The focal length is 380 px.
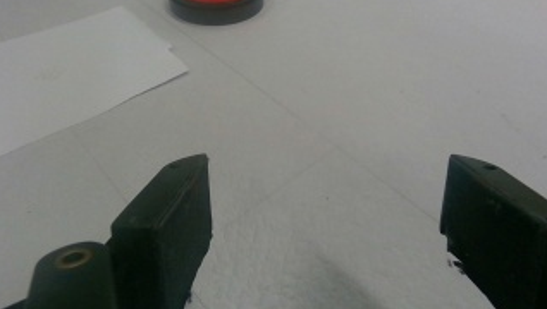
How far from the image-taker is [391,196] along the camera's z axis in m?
0.16

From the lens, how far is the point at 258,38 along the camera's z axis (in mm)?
248

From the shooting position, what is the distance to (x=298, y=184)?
16.7 centimetres

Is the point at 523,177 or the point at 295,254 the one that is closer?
the point at 295,254

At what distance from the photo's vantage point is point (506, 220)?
7.1 cm

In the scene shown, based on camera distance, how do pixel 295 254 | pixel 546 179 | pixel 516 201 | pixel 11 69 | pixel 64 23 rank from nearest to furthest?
1. pixel 516 201
2. pixel 295 254
3. pixel 546 179
4. pixel 11 69
5. pixel 64 23

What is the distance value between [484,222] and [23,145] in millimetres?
197

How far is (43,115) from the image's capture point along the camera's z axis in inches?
7.82

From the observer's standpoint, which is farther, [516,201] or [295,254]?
[295,254]

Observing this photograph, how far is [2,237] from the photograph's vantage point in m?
0.15

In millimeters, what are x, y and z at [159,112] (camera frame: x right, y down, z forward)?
(-60, -22, 200)

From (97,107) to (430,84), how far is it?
0.19 metres

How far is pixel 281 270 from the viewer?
0.14 meters

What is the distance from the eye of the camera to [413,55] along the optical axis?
23.5cm

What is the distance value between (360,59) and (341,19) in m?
0.05

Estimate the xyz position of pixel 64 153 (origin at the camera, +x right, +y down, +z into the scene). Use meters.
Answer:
(-0.098, 0.000, 0.181)

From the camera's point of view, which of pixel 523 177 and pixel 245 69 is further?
pixel 245 69

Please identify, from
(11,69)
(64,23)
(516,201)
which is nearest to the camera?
(516,201)

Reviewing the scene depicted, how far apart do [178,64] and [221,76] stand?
0.095ft

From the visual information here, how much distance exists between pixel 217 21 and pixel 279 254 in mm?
176

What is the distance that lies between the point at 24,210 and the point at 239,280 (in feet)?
0.32

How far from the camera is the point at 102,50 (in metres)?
0.24

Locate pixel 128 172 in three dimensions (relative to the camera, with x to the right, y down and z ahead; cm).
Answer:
(-6.5, 0.8, 17.3)
